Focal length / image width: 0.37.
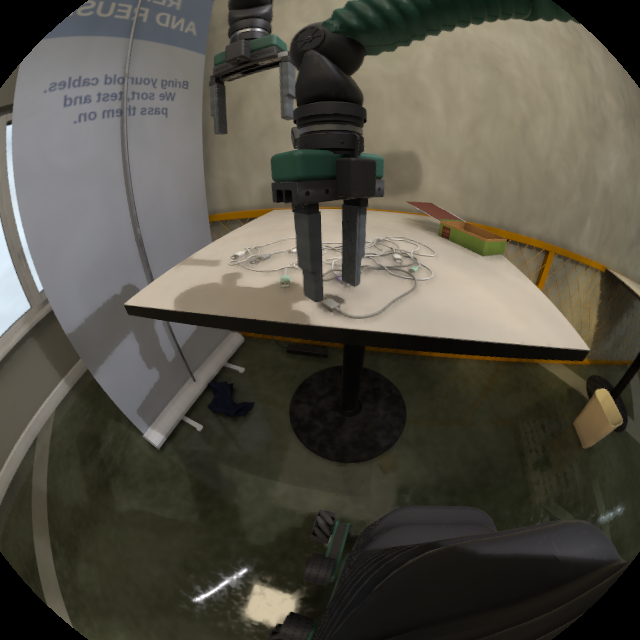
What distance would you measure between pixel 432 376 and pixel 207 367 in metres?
1.202

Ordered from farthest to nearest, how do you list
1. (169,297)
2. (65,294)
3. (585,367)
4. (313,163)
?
(585,367)
(65,294)
(169,297)
(313,163)

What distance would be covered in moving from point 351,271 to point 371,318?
61 millimetres

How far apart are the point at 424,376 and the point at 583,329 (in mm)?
1307

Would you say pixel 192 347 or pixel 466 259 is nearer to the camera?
pixel 466 259

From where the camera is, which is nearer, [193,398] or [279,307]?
[279,307]

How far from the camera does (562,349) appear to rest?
20.7cm

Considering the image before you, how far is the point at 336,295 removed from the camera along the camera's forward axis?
1.058ft

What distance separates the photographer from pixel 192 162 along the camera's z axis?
2.490 ft

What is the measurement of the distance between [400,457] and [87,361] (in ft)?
4.011

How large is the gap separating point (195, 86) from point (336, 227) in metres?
0.926

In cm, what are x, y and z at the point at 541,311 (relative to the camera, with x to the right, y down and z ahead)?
(37.4, -1.4, 27.8)

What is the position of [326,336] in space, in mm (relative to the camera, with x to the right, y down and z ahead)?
(8, 19, 276)

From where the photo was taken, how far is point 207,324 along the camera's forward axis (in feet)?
1.013

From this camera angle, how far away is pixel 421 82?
0.539 meters

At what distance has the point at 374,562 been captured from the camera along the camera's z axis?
5.72 inches

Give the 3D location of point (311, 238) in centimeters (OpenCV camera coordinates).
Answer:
(-0.8, -7.6, 21.4)

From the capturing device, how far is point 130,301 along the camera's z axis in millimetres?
343

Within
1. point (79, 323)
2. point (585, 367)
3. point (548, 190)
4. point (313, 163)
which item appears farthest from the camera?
point (585, 367)

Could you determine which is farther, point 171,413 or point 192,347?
point 192,347

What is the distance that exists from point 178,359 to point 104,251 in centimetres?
62.5

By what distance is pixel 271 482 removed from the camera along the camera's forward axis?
0.747 meters

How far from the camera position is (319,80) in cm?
12.4
